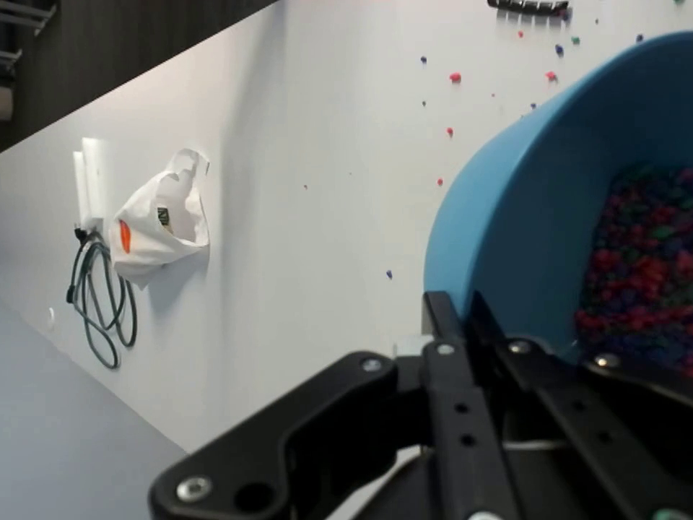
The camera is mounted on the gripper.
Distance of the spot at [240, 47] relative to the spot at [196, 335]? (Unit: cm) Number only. 54.0
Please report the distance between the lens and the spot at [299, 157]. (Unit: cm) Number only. 73.7
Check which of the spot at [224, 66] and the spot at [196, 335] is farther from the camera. spot at [196, 335]
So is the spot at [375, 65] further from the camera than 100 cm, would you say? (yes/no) no
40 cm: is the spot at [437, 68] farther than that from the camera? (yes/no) yes
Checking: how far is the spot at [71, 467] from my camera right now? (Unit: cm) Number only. 105.1
